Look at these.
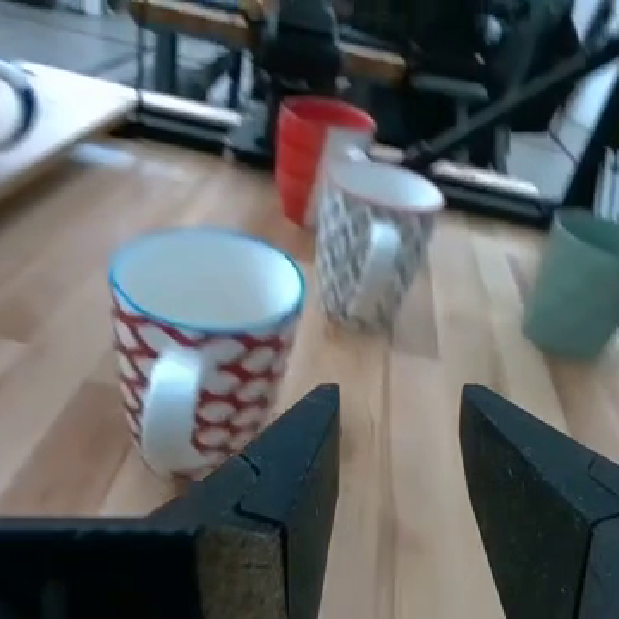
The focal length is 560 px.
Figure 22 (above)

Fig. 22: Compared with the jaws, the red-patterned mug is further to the left in the image.
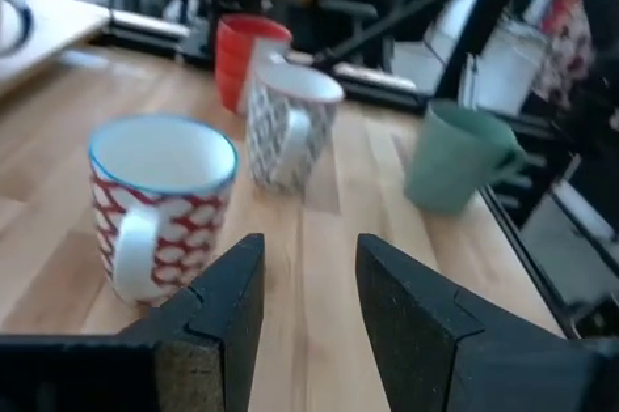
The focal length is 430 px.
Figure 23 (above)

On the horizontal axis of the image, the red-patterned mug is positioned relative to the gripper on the left.
